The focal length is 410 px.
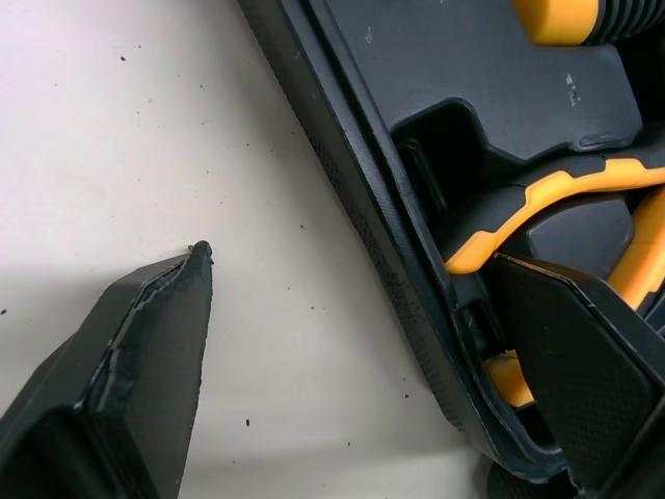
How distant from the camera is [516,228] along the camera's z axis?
0.310 feet

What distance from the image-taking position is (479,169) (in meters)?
0.092

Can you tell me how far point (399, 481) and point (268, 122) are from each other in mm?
101

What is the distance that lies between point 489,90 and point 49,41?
98 millimetres

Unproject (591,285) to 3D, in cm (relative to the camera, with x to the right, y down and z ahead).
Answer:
(4.4, 0.6, 7.0)

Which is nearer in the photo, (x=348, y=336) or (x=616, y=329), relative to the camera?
(x=616, y=329)

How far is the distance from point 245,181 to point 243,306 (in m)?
0.030

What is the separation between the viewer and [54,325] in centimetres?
8.6

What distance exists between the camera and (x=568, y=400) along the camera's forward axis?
0.073m

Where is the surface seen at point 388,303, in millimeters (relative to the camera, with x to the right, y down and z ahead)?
(15, 15, 110)

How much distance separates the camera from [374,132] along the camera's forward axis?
74 mm

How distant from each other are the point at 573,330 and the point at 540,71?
0.202 ft

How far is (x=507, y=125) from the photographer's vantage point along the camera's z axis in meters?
0.090

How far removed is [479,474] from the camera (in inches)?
4.70

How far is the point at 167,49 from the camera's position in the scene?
95 mm

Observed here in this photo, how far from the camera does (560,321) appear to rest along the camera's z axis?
0.240 feet

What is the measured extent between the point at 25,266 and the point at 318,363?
0.227 feet

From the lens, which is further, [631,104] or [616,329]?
[631,104]

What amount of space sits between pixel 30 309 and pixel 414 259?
0.081 m

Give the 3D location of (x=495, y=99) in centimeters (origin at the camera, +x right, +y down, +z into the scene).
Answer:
(3.6, -3.3, 9.0)
